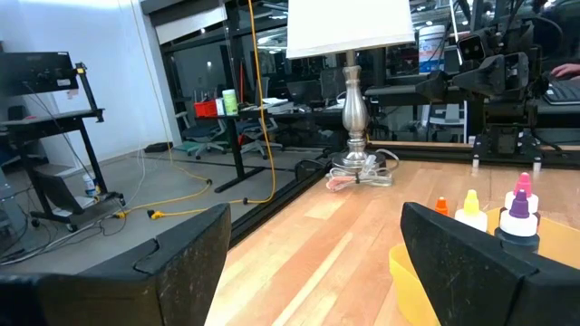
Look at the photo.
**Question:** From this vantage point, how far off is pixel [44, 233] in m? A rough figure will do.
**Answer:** 2.2 metres

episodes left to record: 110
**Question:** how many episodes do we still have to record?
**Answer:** There are 110 episodes left to record.

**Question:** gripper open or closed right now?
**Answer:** The gripper is open, with a wide gap between its fingers.

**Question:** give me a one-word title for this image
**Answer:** Workspace

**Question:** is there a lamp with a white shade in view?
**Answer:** Yes, there is.

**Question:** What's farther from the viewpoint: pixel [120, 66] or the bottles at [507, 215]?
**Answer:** pixel [120, 66]

